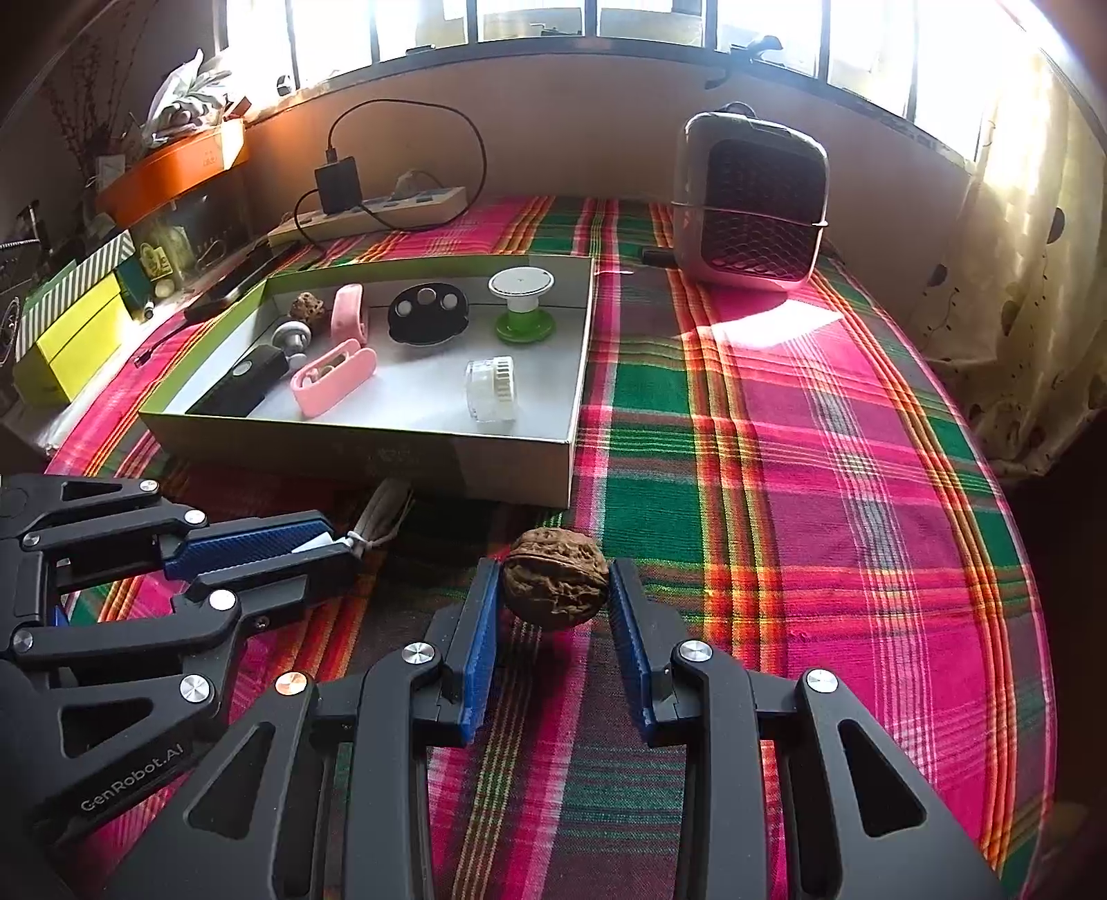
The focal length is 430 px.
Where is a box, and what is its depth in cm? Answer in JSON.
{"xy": [429, 453], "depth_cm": 14.0}
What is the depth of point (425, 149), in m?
0.42
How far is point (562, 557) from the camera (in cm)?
11.0
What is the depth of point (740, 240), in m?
0.24
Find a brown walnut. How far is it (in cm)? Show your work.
Location: (556, 586)
Opposite edges: (501, 577), (608, 581)
Apparent size = √((608 - 501)² + (581 - 577)²) = 107 px
True size ≈ 2.9 cm
Depth = focal length × true size / apparent size = 430 × 2.9 / 107 = 11.7 cm
